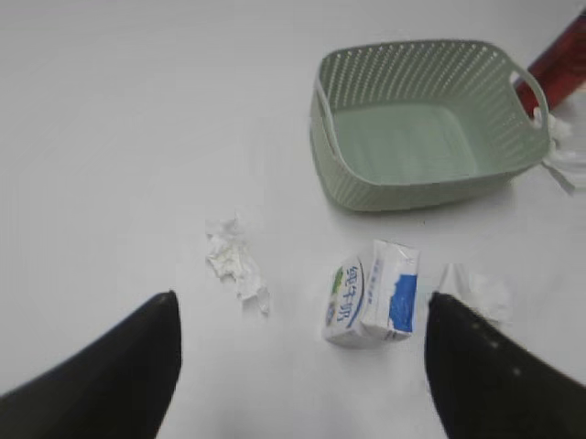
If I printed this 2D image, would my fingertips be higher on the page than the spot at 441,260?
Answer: No.
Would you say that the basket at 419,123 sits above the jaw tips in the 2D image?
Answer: Yes.
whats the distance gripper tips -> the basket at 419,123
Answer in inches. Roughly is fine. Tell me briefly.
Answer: From the fingertips, the distance to the basket at 419,123 comes to 17 in.
